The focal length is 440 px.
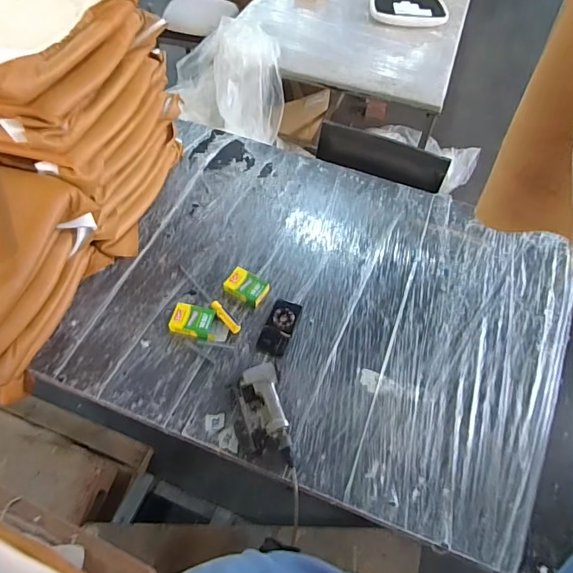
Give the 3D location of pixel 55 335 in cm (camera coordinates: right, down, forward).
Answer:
(-62.3, 13.1, 117.4)

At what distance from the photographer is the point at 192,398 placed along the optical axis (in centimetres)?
111.3

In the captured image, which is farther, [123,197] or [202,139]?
[202,139]

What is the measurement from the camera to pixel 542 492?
1.003 m

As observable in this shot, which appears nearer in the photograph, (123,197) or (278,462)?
(278,462)

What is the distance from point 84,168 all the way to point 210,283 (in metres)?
0.452

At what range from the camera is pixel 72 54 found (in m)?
0.973

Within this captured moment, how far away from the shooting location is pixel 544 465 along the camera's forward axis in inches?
40.94

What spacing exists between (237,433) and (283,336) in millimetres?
283

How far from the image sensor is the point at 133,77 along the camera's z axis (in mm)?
1164

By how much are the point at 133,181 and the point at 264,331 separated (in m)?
0.603

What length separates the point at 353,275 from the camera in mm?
1336

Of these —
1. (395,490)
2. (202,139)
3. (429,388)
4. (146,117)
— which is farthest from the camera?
(202,139)

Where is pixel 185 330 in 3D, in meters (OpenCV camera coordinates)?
(-0.274, 0.120, 1.188)

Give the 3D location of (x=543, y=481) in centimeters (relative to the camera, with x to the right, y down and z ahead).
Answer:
(59.7, 45.3, 101.7)

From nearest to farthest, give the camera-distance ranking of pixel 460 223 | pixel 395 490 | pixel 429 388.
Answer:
1. pixel 395 490
2. pixel 429 388
3. pixel 460 223

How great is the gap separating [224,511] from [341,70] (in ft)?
6.554

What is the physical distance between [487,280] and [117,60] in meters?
1.210

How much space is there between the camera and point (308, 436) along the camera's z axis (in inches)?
42.23

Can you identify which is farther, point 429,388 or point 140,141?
point 140,141

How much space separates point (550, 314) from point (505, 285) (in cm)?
14.7

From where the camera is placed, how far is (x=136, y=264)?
1318 millimetres

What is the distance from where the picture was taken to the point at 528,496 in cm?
100.7
